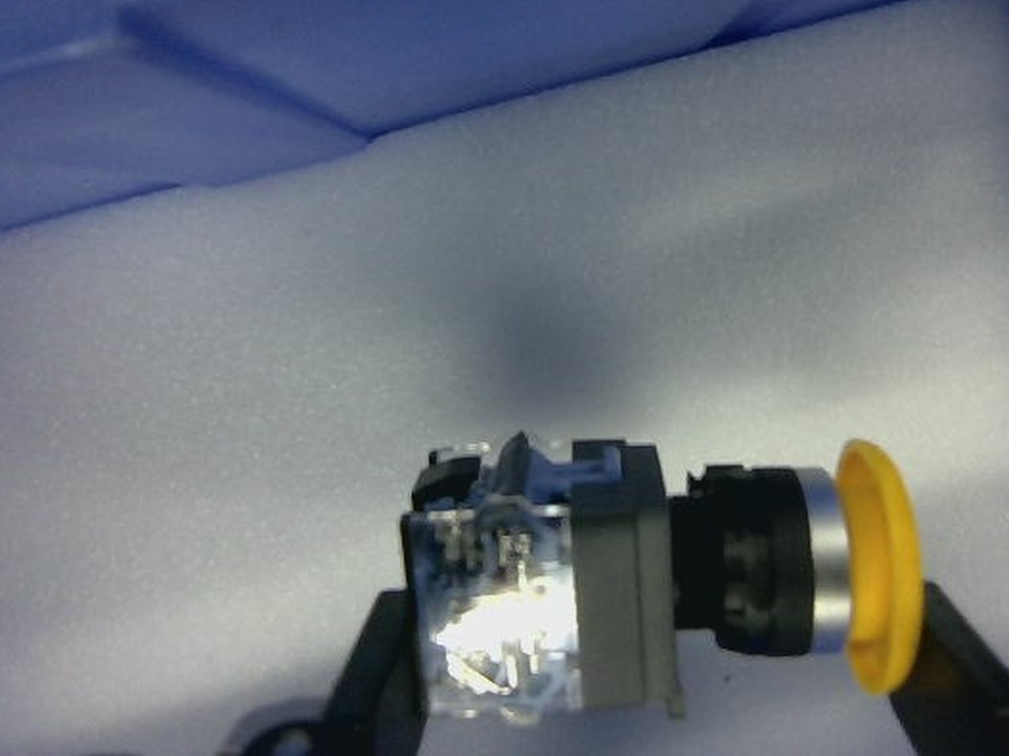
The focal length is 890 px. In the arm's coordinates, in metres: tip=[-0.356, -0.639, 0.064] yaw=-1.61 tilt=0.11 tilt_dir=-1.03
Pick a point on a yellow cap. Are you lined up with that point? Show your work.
Yellow cap: at (887, 573)
Spot straight below the gripper: (653, 617)
Error right in the picture ≈ 0.025 m
Error up in the picture ≈ 0.023 m
Picture right, in the arm's axes = (cos(yaw), sin(yaw)) = (cos(-1.61), sin(-1.61)) = (-0.039, -0.999)
Picture up, in the arm's axes = (-sin(yaw), cos(yaw)) = (0.999, -0.039)
Move = error right × picture right + error up × picture up = 0.025 × (-0.039, -0.999) + 0.023 × (0.999, -0.039) = (0.022, -0.026) m
Goal = tip + move = (-0.356, -0.639) + (0.022, -0.026) = (-0.334, -0.665) m
Distance to move = √(0.022² + (-0.026)²) = 0.034 m
Lined up (within 0.02 m)? 0.034 ≥ 0.02, so no
